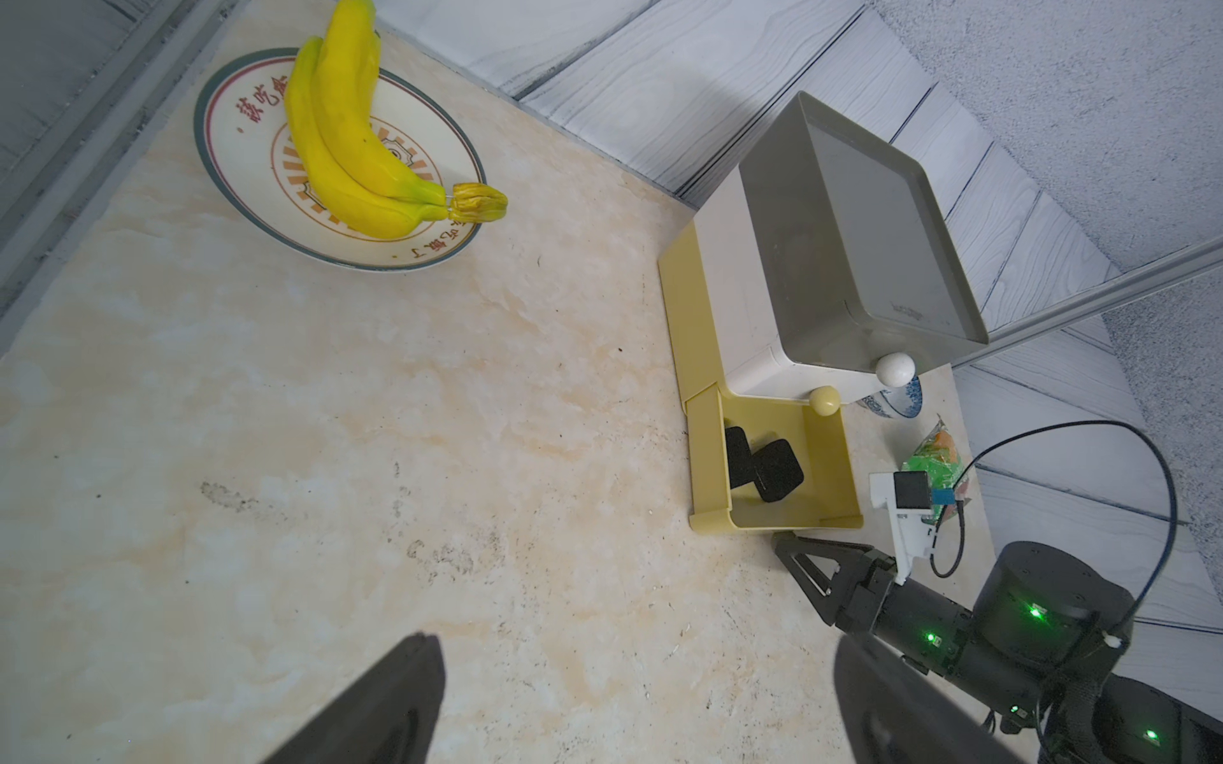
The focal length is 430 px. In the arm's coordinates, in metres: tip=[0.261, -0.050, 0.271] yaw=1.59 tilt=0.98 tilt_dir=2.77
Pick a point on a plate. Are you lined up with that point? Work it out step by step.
Plate: at (244, 141)
Spot straight below the gripper: (443, 613)
Error right in the image ≈ -0.191 m
Error up in the image ≈ 0.305 m
Image right, in the arm's axes = (cos(yaw), sin(yaw)) = (cos(1.59), sin(1.59)) = (-0.019, 1.000)
Image up, in the arm's axes = (-sin(yaw), cos(yaw)) = (-1.000, -0.019)
Move = error right × image right + error up × image up = -0.191 × (-0.019, 1.000) + 0.305 × (-1.000, -0.019) = (-0.301, -0.197) m
Goal = tip + move = (0.261, -0.050) + (-0.301, -0.197) = (-0.040, -0.247) m
Length of the move = √((-0.301)² + (-0.197)²) = 0.360 m
Lined up (within 0.02 m)? 0.360 ≥ 0.02, so no
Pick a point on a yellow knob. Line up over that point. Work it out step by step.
Yellow knob: at (825, 399)
Spot straight below the gripper: (443, 613)
Error right in the image ≈ 0.288 m
Error up in the image ≈ 0.167 m
Image right, in the arm's axes = (cos(yaw), sin(yaw)) = (cos(1.59), sin(1.59)) = (-0.019, 1.000)
Image up, in the arm's axes = (-sin(yaw), cos(yaw)) = (-1.000, -0.019)
Move = error right × image right + error up × image up = 0.288 × (-0.019, 1.000) + 0.167 × (-1.000, -0.019) = (-0.172, 0.285) m
Goal = tip + move = (0.261, -0.050) + (-0.172, 0.285) = (0.089, 0.235) m
Length of the move = √((-0.172)² + 0.285²) = 0.333 m
Lined up to begin with (within 0.02 m)? 0.333 ≥ 0.02, so no
